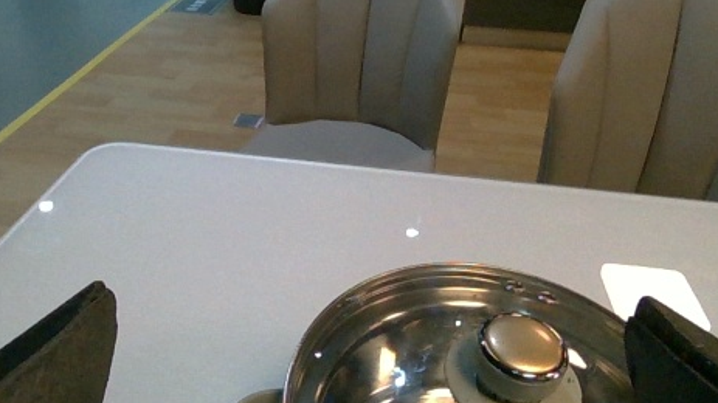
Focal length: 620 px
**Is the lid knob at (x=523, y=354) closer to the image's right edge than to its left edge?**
yes

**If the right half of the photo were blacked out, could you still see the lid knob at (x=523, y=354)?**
no

